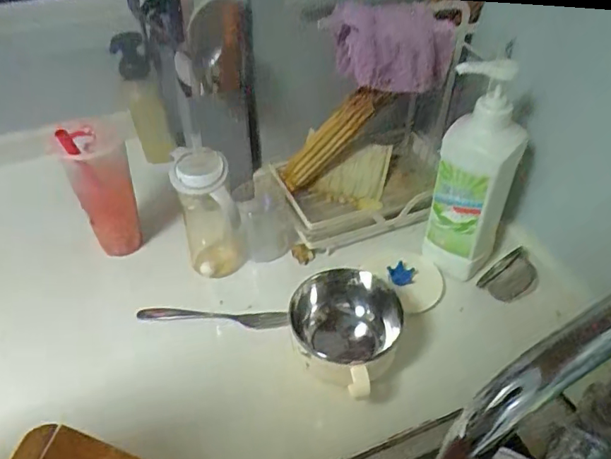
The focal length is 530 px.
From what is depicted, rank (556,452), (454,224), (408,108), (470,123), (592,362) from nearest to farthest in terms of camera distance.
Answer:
(592,362) < (556,452) < (470,123) < (454,224) < (408,108)

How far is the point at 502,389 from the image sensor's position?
24.6 cm

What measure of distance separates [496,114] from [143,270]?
49.0cm

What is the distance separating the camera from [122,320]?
65.6 centimetres

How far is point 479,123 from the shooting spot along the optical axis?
58.1 centimetres

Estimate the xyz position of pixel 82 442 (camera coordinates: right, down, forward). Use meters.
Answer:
(-0.174, 0.166, 0.411)

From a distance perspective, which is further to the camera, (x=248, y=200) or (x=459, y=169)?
(x=248, y=200)

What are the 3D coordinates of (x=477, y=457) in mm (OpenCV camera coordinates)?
(82, 110, 253)

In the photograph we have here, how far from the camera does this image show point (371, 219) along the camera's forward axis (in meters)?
0.741

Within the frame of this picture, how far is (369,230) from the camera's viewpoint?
753 mm

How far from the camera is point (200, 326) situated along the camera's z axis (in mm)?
657

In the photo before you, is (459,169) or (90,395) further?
(90,395)

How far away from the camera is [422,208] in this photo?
2.548 ft

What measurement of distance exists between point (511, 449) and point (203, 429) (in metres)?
0.434

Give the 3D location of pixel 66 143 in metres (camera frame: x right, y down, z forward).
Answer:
(-0.260, -0.093, 0.574)

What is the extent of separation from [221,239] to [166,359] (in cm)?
18.2

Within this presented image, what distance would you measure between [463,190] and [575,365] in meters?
0.394

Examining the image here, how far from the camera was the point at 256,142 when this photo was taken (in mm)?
941

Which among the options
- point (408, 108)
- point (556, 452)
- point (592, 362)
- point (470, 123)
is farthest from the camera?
point (408, 108)

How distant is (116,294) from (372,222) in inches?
14.14

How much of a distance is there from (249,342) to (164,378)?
0.137 meters

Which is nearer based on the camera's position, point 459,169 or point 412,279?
point 459,169

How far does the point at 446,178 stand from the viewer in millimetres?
626
